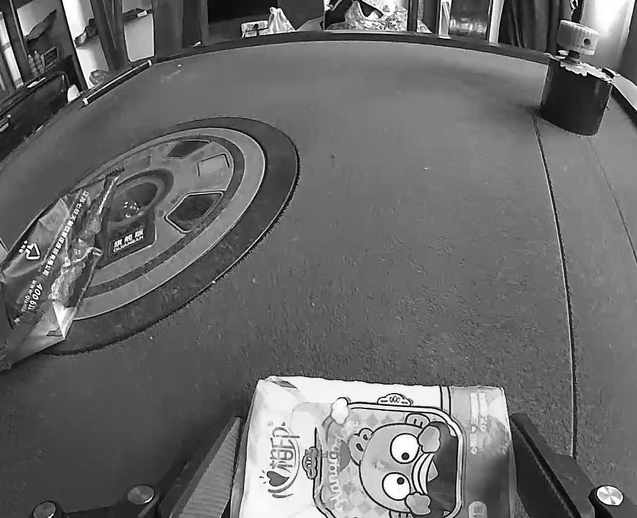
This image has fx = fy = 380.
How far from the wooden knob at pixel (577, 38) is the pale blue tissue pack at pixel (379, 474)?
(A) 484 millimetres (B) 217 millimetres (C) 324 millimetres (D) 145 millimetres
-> (C)
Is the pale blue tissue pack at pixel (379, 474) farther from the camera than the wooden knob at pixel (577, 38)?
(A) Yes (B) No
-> (B)
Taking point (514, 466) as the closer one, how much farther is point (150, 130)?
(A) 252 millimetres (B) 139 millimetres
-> (A)
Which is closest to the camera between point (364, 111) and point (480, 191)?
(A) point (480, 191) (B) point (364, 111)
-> (A)
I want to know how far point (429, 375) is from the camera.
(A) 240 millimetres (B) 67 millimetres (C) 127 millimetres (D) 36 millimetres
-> (C)
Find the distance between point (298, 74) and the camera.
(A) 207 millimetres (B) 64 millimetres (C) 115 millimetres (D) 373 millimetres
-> (D)
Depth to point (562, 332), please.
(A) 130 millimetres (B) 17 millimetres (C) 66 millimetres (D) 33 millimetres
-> (A)
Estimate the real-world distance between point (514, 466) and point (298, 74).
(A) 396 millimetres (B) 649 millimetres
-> (A)
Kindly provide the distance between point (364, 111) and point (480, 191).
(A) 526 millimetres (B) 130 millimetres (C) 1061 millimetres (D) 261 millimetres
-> (B)
